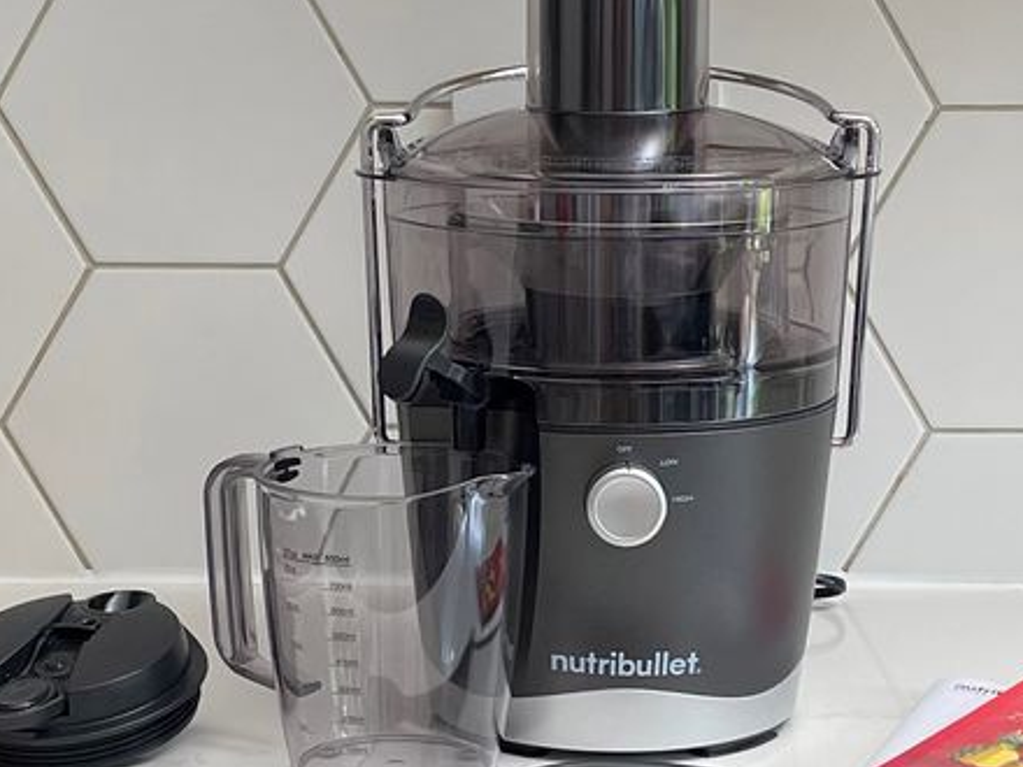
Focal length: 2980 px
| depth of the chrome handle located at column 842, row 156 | 135cm. |
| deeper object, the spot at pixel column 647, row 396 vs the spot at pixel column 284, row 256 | The spot at pixel column 284, row 256. |
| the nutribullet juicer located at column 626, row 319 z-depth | 126cm. |
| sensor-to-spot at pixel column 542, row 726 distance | 130cm. |
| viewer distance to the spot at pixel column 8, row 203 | 155cm. |
